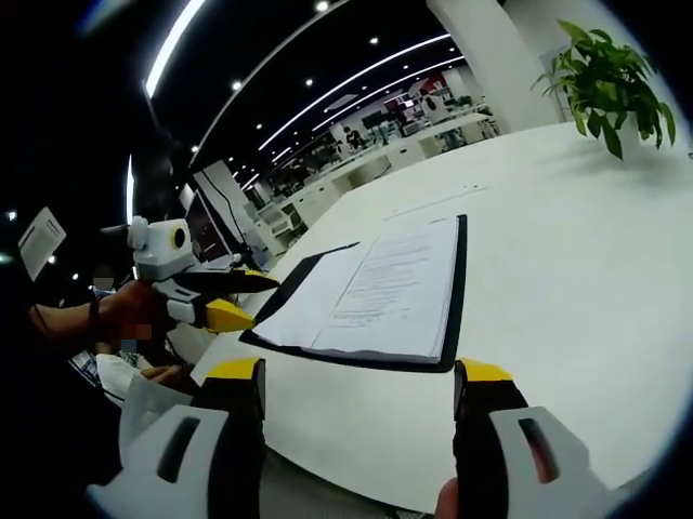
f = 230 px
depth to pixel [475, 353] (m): 0.191
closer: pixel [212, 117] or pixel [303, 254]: pixel [303, 254]
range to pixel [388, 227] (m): 0.553
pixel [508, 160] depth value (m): 0.517
